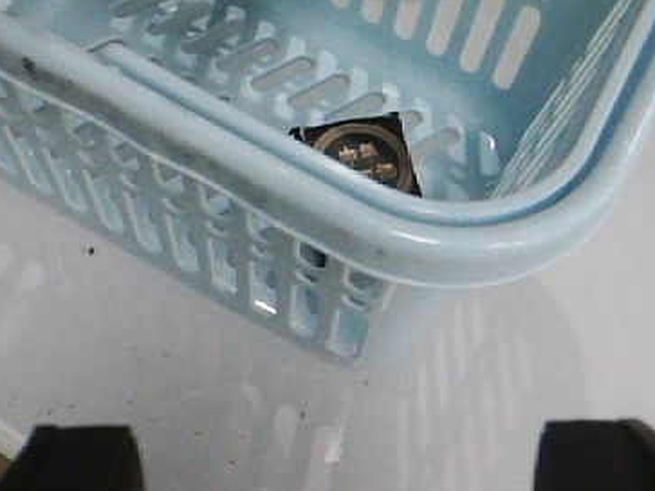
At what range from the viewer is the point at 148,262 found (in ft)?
1.348

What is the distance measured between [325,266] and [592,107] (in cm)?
10.1

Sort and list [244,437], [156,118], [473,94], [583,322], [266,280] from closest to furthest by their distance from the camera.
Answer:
[156,118], [266,280], [244,437], [583,322], [473,94]

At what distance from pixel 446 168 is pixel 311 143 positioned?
0.078 m

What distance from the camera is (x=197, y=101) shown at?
0.779ft

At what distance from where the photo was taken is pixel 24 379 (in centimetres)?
38.4

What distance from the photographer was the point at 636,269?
0.443 m

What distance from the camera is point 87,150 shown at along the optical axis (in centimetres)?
32.9

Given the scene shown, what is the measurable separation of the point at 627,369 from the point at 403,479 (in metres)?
0.120

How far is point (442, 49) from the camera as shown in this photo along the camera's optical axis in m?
0.451

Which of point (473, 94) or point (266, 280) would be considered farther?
point (473, 94)

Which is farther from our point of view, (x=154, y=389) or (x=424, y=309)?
(x=154, y=389)

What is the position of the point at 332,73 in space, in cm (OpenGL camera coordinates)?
(0.3, 9.1, -47.2)

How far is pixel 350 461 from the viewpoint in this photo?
15.05 inches

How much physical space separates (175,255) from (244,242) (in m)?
0.068

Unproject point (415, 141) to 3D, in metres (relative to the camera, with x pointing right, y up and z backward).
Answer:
(0.045, 0.053, -0.456)

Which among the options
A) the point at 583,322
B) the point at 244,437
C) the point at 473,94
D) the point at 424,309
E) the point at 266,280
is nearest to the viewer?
the point at 424,309

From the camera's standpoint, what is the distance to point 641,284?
43.9cm

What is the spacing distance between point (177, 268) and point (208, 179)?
15.3 cm

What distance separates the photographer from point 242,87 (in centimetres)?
46.0

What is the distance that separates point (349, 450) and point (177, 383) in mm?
80

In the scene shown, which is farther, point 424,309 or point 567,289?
point 567,289

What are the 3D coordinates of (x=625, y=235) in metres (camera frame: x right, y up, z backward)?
(0.150, 0.005, -0.451)
